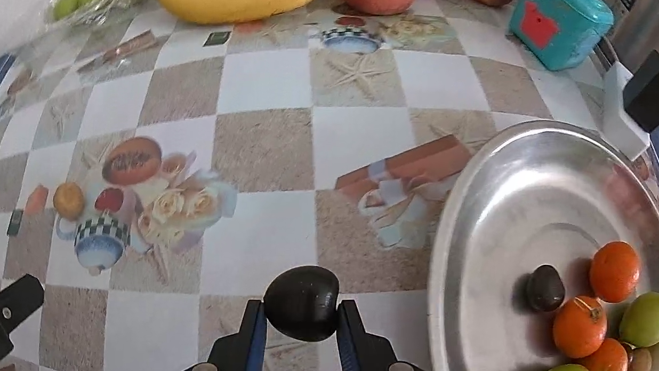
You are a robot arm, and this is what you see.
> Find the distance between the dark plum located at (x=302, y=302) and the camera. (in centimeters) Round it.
That's 11 centimeters.
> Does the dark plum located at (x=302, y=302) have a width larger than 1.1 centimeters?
Yes.
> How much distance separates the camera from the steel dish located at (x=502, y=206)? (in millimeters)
Maybe 176 millimeters.
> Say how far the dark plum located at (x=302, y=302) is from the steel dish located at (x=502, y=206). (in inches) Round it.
~6 inches
